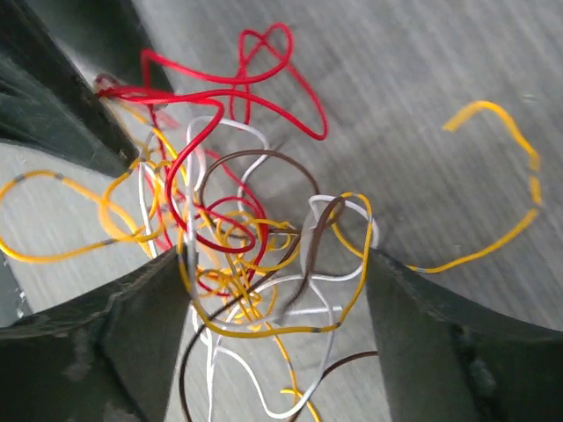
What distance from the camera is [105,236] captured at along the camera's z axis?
23.6 centimetres

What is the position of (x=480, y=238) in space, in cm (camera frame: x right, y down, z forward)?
(7.1, 1.0, 13.4)

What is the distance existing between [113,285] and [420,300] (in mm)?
79

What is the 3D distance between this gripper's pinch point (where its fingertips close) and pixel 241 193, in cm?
4.2

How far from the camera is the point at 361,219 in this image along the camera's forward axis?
154 mm

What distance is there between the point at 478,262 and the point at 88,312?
12.5 cm

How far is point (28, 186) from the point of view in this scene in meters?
0.265

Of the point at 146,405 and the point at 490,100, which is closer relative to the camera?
the point at 146,405

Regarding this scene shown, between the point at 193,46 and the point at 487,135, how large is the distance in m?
0.131

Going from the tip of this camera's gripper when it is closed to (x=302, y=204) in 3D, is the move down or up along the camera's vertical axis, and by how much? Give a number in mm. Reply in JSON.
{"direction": "up", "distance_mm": 20}

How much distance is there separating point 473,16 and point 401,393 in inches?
4.68

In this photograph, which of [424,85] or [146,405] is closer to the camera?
[146,405]

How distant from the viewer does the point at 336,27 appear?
0.143m

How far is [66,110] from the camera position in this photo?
0.345 ft

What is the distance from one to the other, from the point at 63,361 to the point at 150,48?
0.110 meters

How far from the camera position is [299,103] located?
157 millimetres

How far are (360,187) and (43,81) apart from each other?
0.359 ft

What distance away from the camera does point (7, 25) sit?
86mm

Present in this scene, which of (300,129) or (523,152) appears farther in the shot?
(300,129)

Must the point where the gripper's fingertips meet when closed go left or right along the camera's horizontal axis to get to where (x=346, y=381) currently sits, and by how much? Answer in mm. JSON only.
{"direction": "right", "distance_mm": 31}

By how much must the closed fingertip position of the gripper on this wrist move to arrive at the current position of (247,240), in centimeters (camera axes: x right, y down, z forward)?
(-1.4, -0.4, 2.5)

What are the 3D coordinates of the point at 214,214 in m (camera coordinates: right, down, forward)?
(-0.031, 0.002, 0.174)

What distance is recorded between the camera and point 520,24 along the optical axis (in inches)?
4.57

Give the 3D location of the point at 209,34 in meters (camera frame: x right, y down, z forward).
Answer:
(-0.032, -0.079, 0.170)

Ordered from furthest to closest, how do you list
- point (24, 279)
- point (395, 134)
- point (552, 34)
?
point (24, 279) > point (395, 134) > point (552, 34)

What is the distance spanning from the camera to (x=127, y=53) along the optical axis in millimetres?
133

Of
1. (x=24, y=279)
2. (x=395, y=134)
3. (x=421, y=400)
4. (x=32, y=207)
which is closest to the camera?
(x=421, y=400)
